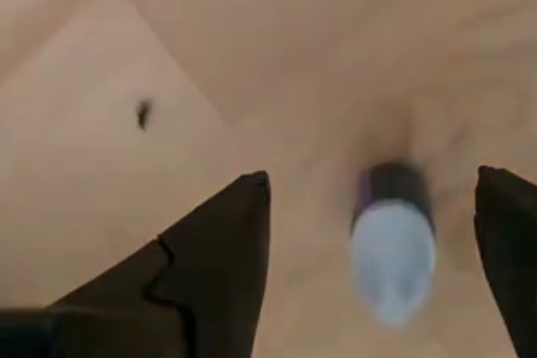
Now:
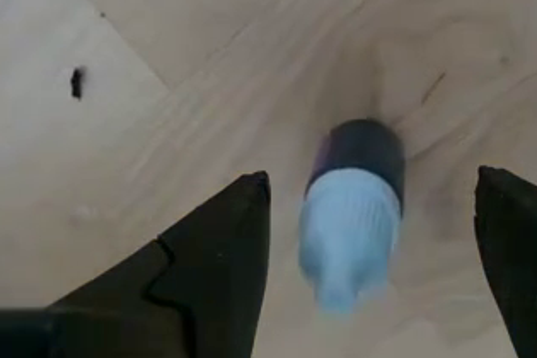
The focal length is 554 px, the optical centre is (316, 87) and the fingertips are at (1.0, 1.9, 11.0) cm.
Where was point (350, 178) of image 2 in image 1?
[394, 209]
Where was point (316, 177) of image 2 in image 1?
[363, 208]
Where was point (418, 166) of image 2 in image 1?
[444, 204]
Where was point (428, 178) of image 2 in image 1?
[452, 214]
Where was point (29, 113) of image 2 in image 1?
[95, 138]
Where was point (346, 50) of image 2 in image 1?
[384, 100]
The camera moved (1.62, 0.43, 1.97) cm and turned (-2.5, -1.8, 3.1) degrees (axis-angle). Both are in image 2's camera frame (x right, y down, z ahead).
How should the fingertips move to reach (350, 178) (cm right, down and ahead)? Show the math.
Match in image 1: (394, 209)
Lens distortion: small
Without the rotation = (394, 209) rotated by (2.5, 1.8, -3.1) degrees = (417, 180)
Parallax in x = 417 - 350 = 67 px
Pixels from centre = 417 - 316 = 101 px
Depth = (focal length * move right - pixels from centre * move ahead) / parallax = (554 * 1.62 - 101 * 1.97) / 67 = (897.48 - 198.97) / 67 = 698.51 / 67 = 10.4 cm
Right of the camera = (x - centre x) * depth / focal length = (350 - 316) * 10.4 / 554 = 0.6 cm
Down from the camera = (y - centre y) * depth / focal length = (178 - 87) * 10.4 / 554 = 1.7 cm
From the fingertips = (right, down, depth) - fingertips = (0.6, 1.7, 10.4) - (1.0, 1.9, 11.0) = (-0.4, -0.2, -0.6) cm
Is that point where the fingertips would close? yes
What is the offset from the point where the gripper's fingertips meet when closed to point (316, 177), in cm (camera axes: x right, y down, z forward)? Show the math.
Match in image 1: (363, 208)
Lens distortion: small
Without the rotation = (363, 208) rotated by (2.5, 1.8, -3.1) degrees = (386, 180)
Parallax in x = 386 - 316 = 70 px
Pixels from centre = 386 - 316 = 70 px
Depth = (focal length * move right - pixels from centre * move ahead) / parallax = (554 * 1.62 - 70 * 1.97) / 70 = (897.48 - 137.9) / 70 = 759.58 / 70 = 10.9 cm
Right of the camera = (x - centre x) * depth / focal length = (316 - 316) * 10.9 / 554 = 0.0 cm
Down from the camera = (y - centre y) * depth / focal length = (177 - 87) * 10.9 / 554 = 1.8 cm
From the fingertips = (right, down, depth) - fingertips = (0.0, 1.8, 10.9) - (1.0, 1.9, 11.0) = (-1.0, -0.1, -0.1) cm
Is that point where the fingertips would close? yes
